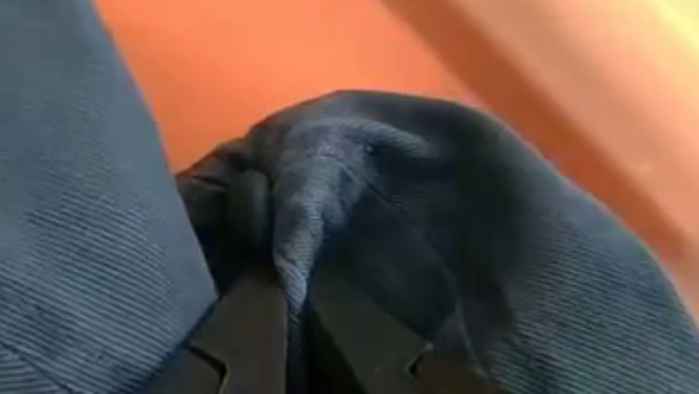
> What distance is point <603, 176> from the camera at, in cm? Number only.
15.9
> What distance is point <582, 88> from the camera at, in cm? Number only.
14.3
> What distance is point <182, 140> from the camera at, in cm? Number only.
14.5
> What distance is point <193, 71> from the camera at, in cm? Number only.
14.4
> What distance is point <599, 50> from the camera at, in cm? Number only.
13.2
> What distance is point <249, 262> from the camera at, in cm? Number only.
10.4
